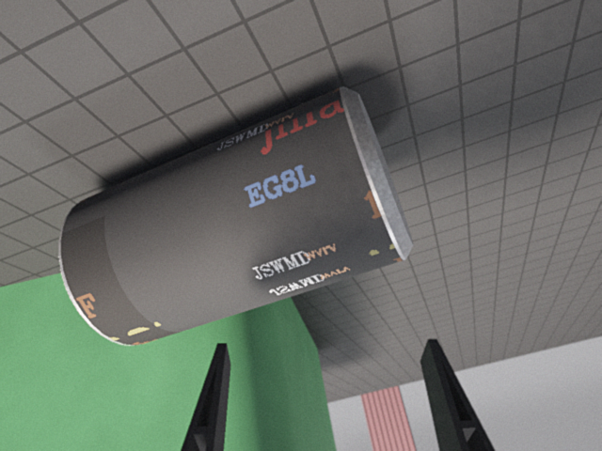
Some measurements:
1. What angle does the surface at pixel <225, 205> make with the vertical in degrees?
20
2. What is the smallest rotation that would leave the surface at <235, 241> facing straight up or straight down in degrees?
48
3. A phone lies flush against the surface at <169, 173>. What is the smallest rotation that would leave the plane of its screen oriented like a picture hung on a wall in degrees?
18
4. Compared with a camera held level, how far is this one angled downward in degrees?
30
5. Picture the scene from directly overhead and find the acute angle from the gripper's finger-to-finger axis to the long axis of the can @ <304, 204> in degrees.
23
